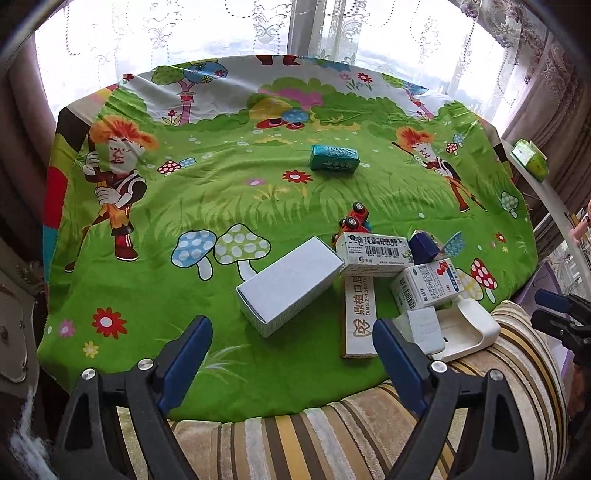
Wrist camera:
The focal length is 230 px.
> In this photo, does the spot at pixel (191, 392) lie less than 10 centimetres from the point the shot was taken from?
no
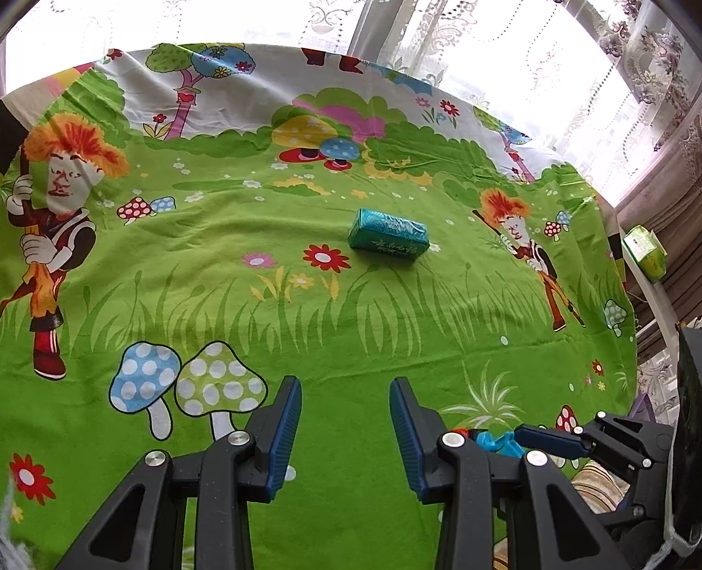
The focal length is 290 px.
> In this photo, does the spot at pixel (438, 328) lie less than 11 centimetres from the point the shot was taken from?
no
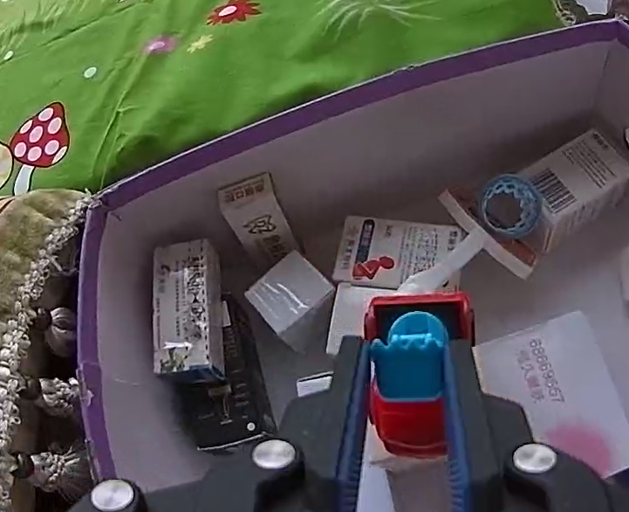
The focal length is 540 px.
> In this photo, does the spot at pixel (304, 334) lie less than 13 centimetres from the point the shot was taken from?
no
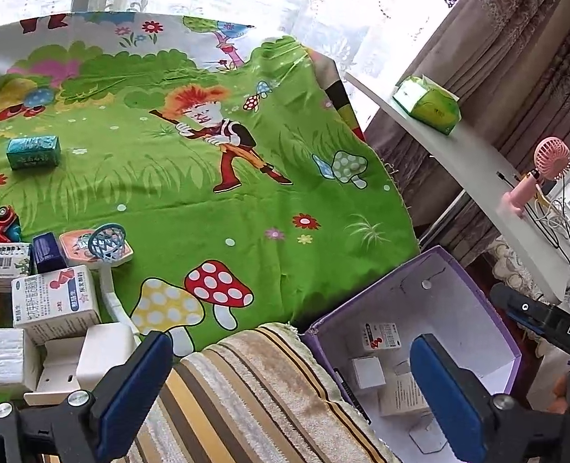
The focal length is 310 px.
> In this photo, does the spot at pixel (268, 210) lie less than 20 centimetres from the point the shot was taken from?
no
